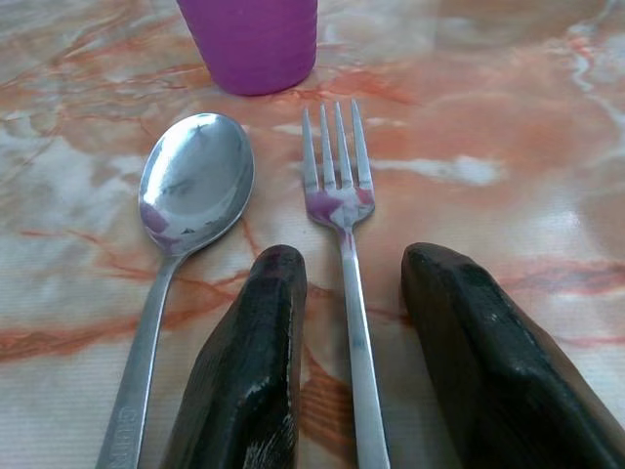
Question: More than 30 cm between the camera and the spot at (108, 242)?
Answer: no

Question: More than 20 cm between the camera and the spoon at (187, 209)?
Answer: no

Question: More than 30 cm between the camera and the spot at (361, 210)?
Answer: no

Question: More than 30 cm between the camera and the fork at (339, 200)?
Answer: no

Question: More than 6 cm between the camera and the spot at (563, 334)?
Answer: yes

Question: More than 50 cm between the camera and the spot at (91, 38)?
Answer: no

